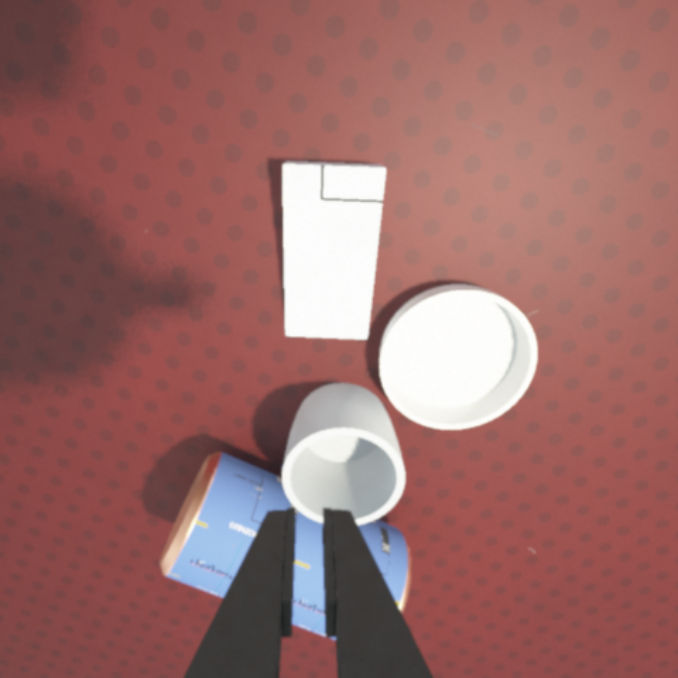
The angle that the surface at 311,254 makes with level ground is 13°.
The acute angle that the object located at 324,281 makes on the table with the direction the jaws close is 89°.
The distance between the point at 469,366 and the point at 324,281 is 0.09 metres.
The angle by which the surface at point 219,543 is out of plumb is 61°.
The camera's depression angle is 66°.
